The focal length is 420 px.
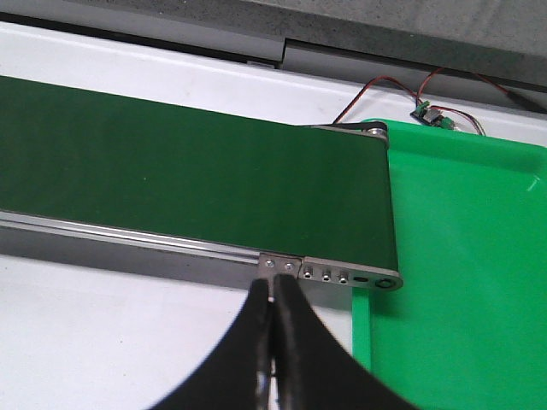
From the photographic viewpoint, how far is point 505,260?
42.1cm

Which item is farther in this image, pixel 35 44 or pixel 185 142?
pixel 35 44

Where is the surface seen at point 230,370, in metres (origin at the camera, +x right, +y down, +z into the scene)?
(-0.007, 0.029, 0.071)

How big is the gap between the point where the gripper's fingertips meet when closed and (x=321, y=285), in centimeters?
27.1

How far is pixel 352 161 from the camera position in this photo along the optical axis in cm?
39.3

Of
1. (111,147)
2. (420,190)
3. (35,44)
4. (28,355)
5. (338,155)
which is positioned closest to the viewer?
(28,355)

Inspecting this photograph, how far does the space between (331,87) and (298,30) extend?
3.52 inches

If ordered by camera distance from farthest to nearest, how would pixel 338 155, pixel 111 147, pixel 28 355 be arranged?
pixel 338 155
pixel 111 147
pixel 28 355

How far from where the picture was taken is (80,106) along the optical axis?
1.283 ft

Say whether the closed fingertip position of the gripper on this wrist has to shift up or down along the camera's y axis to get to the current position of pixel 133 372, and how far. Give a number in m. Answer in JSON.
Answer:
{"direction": "down", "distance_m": 0.102}

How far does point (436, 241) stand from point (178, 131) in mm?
276

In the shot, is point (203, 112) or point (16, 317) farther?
point (203, 112)

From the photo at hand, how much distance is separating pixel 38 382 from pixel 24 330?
44mm

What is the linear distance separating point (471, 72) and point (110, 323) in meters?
0.521

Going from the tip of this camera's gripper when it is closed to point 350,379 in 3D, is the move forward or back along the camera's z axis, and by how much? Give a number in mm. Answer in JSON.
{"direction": "back", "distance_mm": 49}

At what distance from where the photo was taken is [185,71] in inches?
21.71

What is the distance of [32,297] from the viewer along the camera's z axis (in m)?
0.345

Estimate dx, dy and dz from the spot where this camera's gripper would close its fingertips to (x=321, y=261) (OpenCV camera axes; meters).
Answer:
(0.036, 0.019, 0.206)

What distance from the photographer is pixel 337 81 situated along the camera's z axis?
0.580 metres

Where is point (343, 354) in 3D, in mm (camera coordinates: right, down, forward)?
(13, 29, 76)

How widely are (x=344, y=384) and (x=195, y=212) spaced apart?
0.919 ft

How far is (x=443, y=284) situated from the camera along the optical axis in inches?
15.58

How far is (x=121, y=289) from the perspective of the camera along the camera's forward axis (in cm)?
35.9

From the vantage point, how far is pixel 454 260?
41.4cm

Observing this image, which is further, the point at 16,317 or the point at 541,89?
the point at 541,89

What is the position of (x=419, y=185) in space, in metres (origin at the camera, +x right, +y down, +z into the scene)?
(0.166, -0.010, 0.473)

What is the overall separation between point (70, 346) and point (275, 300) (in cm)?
29.0
